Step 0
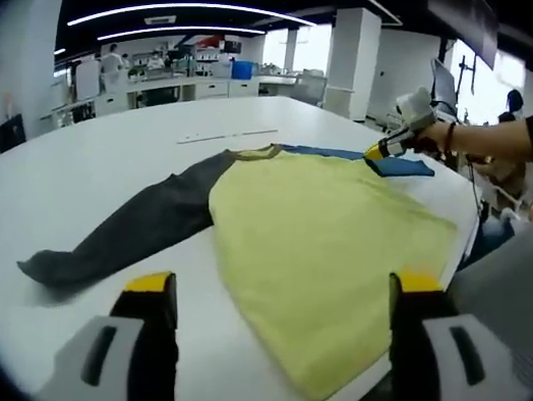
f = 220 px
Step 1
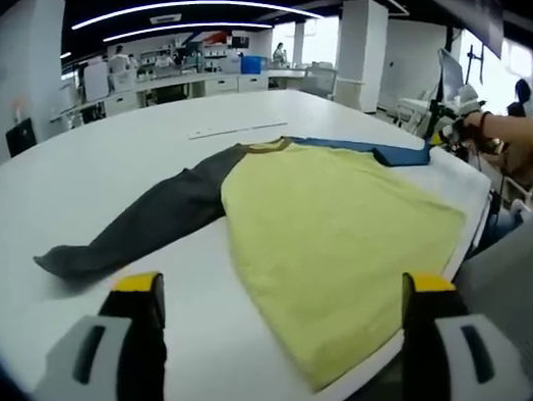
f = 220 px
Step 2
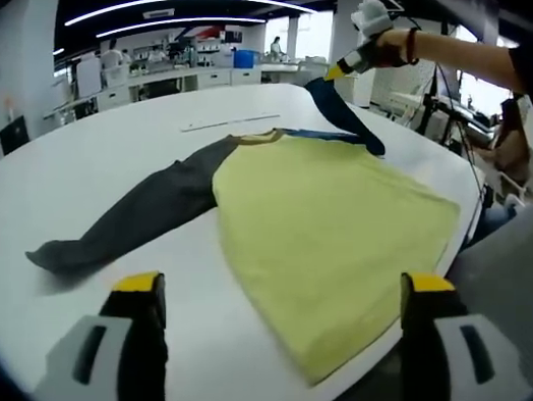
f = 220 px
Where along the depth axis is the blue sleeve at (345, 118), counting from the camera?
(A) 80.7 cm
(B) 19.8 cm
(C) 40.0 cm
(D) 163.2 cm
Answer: (C) 40.0 cm
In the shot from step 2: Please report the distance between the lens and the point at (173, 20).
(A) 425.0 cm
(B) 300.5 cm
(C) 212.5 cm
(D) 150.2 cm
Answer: (A) 425.0 cm
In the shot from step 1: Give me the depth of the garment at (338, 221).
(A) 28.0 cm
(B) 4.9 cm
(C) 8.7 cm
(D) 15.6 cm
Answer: (A) 28.0 cm
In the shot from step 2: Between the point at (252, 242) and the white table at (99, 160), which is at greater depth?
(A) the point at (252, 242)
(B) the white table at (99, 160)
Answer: (B) the white table at (99, 160)
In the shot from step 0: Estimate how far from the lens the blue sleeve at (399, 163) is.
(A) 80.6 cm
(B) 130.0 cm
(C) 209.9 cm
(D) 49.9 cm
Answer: (D) 49.9 cm
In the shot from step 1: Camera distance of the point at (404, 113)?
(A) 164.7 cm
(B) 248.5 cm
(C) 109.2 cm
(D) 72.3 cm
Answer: (B) 248.5 cm
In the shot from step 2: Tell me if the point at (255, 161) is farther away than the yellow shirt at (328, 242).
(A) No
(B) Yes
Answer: (B) Yes
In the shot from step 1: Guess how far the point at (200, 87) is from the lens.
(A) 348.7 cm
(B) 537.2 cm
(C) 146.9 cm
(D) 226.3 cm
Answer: (D) 226.3 cm
